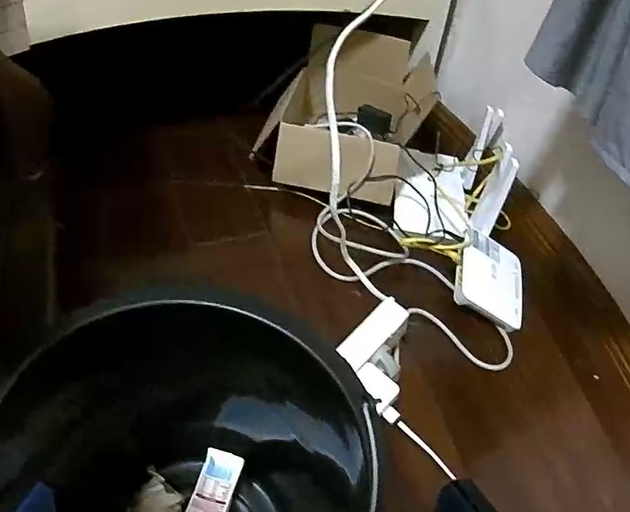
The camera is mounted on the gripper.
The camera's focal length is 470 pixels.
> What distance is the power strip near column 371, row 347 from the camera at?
About 19.5 inches
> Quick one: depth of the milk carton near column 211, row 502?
About 14.3 inches
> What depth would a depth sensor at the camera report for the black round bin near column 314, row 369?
About 10.9 inches
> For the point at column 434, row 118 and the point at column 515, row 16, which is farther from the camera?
The point at column 434, row 118
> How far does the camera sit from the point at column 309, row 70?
About 34.5 inches
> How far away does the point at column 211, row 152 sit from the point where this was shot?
About 32.8 inches
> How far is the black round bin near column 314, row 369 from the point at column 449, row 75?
About 32.0 inches
